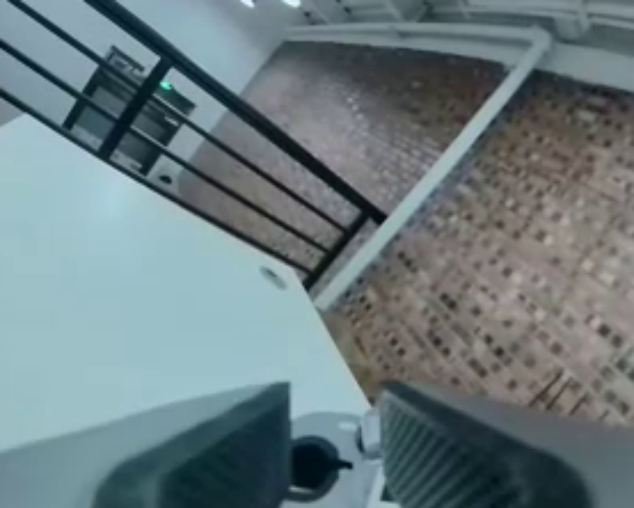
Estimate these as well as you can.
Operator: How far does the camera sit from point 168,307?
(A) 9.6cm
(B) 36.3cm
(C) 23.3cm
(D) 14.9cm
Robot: B
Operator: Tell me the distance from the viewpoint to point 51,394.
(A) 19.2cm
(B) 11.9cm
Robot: A
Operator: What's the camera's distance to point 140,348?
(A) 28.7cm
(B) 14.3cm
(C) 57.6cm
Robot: A
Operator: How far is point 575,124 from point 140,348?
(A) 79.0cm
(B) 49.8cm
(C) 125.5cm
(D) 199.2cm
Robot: D
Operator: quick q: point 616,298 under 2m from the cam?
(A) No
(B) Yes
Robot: B
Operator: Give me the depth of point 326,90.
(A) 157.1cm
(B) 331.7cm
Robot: B
